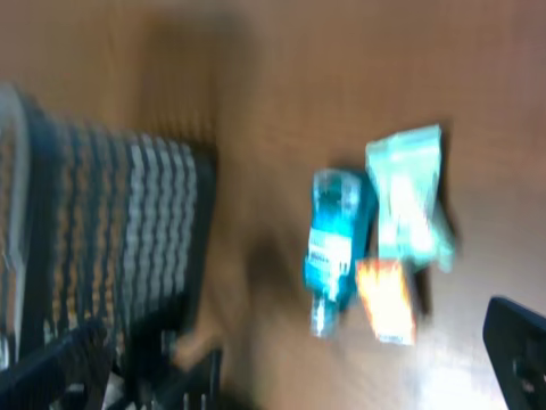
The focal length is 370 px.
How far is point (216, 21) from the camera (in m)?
0.612
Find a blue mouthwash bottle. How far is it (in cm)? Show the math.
Location: (342, 193)
Edge pixels: (329, 334), (347, 170)
Size in the image = √((347 − 329)² + (334 − 170)²) = 165 px
True size ≈ 18.8 cm
Distance from the camera = focal length × true size ÷ size in the image = 370 × 18.8 ÷ 165 = 42.2 cm
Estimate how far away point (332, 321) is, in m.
0.418
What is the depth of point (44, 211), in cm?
38.9
